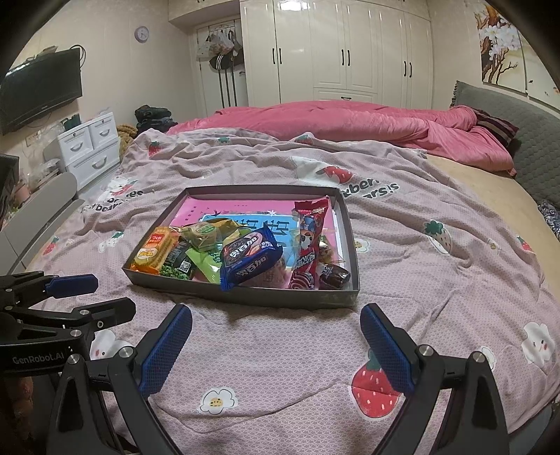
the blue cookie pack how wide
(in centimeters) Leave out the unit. 6
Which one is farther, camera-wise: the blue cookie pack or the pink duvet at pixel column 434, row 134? pink duvet
